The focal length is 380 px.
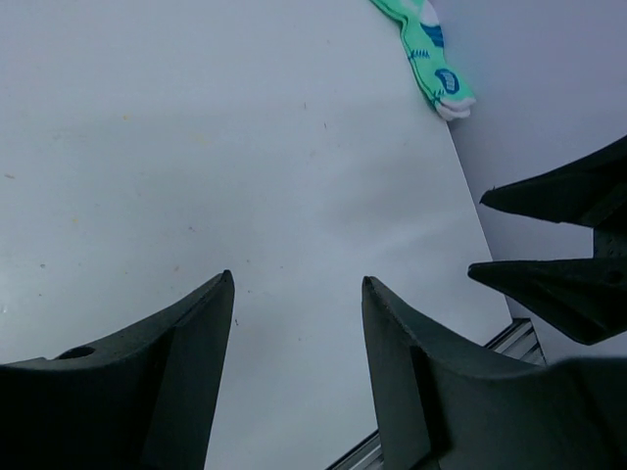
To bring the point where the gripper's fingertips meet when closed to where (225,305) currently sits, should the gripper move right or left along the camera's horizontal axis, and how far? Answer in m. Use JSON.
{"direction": "left", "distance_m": 0.025}

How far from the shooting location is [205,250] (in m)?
0.378

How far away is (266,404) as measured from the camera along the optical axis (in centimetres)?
38.2

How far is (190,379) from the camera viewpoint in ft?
0.324

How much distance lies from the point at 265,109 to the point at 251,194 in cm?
10.9

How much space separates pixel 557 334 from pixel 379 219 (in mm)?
397

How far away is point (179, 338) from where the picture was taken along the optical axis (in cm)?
9.1

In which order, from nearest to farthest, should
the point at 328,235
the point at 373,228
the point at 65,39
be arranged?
the point at 65,39, the point at 328,235, the point at 373,228

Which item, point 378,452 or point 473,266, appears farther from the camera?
point 378,452

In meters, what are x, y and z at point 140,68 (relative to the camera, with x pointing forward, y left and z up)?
(0.377, 0.170, 0.168)

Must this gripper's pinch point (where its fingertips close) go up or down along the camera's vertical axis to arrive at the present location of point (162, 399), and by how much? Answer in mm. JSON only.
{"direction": "down", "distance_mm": 17}

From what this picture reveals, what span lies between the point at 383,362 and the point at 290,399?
12.70 inches

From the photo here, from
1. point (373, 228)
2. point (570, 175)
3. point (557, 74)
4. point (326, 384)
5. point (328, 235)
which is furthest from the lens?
point (557, 74)

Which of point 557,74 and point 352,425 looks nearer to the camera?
point 352,425

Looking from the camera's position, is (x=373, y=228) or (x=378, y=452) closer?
(x=378, y=452)

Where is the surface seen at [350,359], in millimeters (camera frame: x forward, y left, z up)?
(448, -45, -143)

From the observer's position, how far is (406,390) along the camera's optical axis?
3.17 inches

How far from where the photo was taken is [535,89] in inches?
22.57

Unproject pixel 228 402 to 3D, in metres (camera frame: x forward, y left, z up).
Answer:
(0.362, 0.079, -0.157)

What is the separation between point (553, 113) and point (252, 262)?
49.7 centimetres

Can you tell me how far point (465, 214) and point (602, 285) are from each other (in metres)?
0.457

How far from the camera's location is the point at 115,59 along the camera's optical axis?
1.196 ft

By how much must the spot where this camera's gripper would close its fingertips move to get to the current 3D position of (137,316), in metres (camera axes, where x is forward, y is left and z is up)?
(0.184, 0.146, -0.052)

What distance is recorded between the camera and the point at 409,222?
0.550 m

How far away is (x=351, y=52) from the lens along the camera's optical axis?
55.2 cm

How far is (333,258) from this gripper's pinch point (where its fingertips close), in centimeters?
31.4

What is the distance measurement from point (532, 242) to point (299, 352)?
1.483ft
